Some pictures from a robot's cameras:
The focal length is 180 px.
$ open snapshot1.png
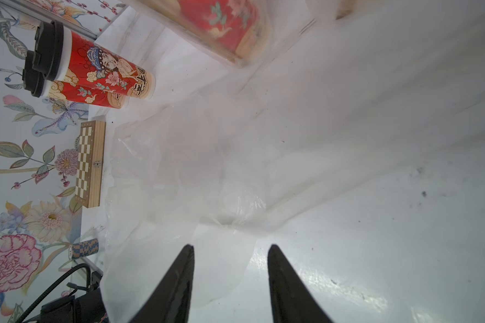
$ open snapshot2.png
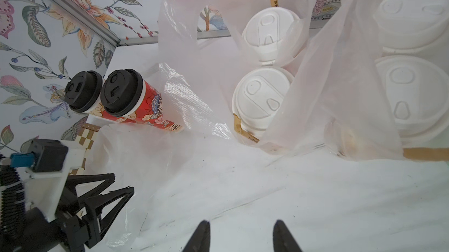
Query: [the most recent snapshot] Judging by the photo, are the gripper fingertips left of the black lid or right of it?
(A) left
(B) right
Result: (B) right
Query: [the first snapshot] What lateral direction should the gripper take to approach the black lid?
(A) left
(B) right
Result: (A) left
